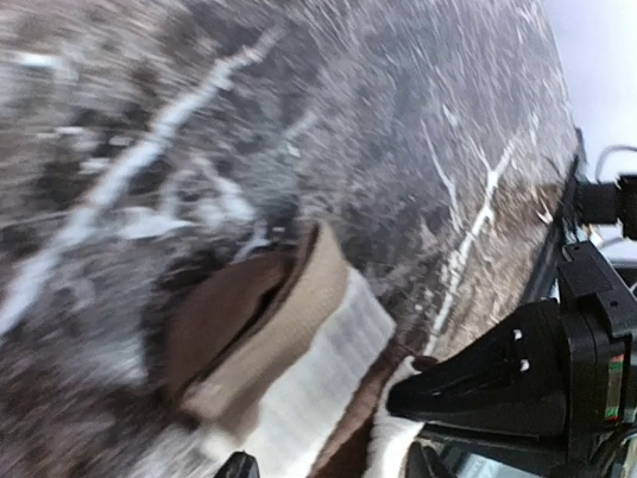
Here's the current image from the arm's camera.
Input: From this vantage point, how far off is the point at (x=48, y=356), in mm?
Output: About 85 mm
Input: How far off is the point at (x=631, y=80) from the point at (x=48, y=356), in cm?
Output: About 78.5 cm
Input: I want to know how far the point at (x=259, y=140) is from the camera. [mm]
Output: About 133 mm
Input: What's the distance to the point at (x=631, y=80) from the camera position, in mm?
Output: About 508 mm
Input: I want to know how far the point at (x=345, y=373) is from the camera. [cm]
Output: About 15.3 cm
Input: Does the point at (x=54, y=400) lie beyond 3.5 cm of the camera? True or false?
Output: True
